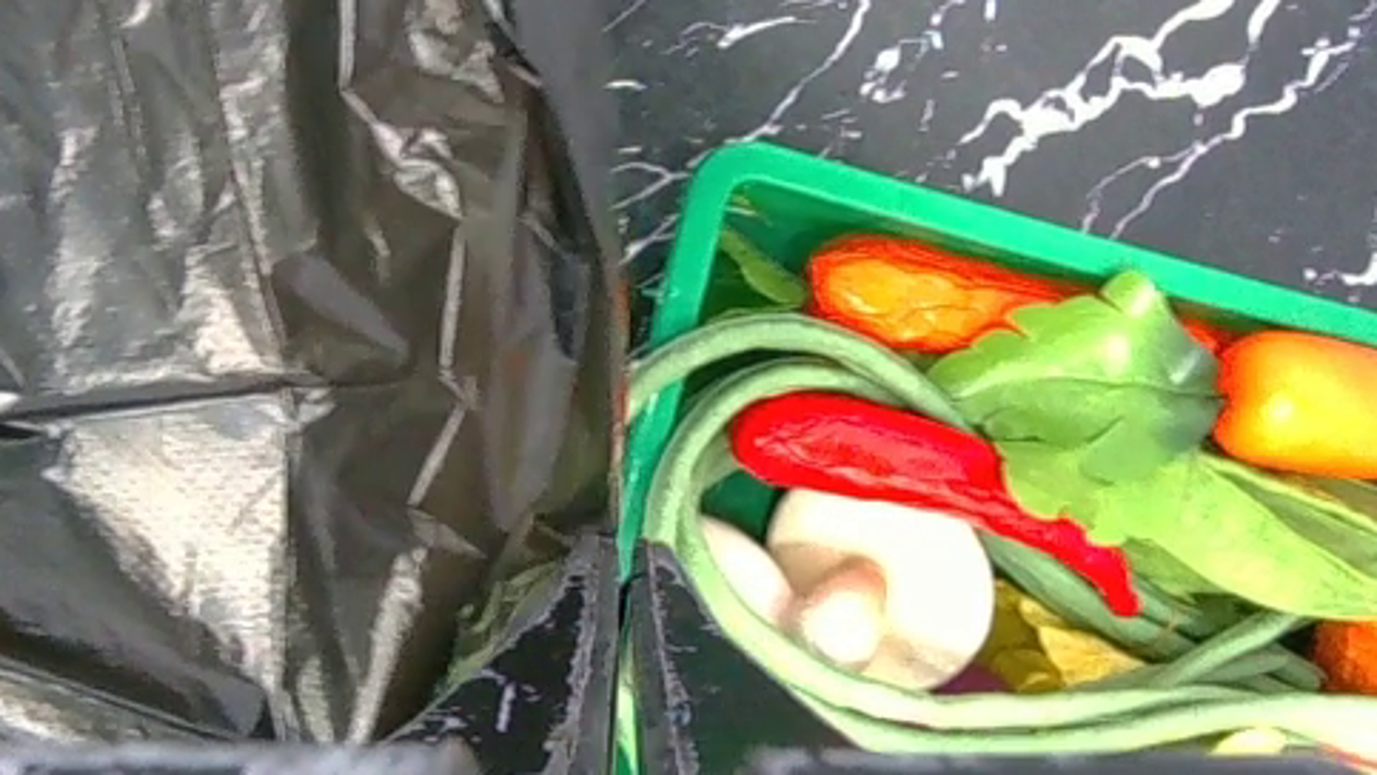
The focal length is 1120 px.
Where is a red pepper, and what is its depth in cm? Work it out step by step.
Position in the image: (805, 440)
Edge pixels: (744, 412), (1120, 553)
Span in the image = √((1120 − 744)² + (553 − 412)²) = 402 px
Physical span ≈ 13.4 cm
Depth = focal length × physical span / span in the image = 1120 × 13.4 / 402 = 37.3 cm
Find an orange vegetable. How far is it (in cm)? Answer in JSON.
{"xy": [1329, 408], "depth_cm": 35.3}
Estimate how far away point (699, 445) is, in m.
0.328
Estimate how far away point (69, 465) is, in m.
0.116
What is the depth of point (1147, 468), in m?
0.345
